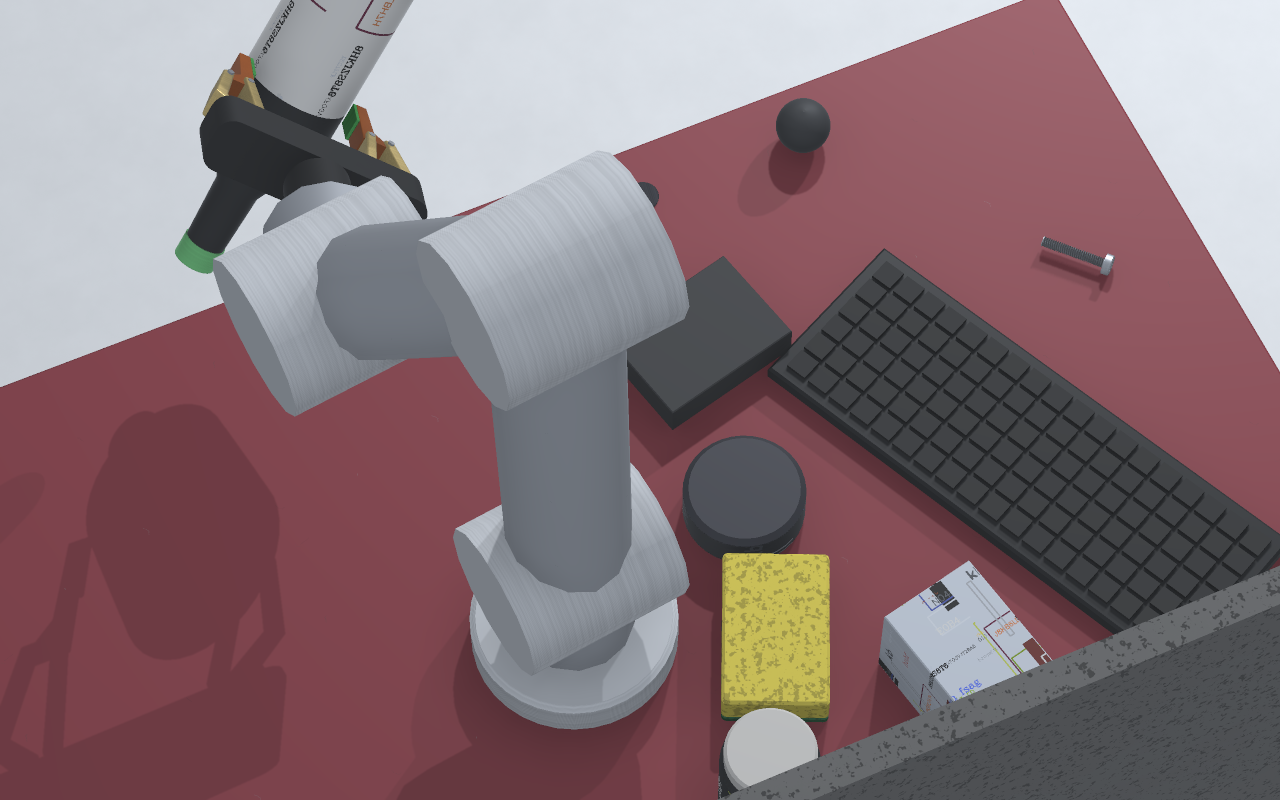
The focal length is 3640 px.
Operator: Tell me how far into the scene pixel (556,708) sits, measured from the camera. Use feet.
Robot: Estimated at 8 feet.
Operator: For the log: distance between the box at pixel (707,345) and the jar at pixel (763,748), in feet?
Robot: roughly 1 foot
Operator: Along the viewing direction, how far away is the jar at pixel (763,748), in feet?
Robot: 8 feet.
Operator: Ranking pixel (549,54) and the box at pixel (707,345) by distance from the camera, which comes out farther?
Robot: Pixel (549,54) lies farther out.
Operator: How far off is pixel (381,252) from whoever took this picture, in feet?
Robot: Around 7 feet.
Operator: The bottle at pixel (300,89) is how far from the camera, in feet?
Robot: Estimated at 8 feet.
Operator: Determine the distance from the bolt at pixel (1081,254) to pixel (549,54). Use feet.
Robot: 4 feet or so.
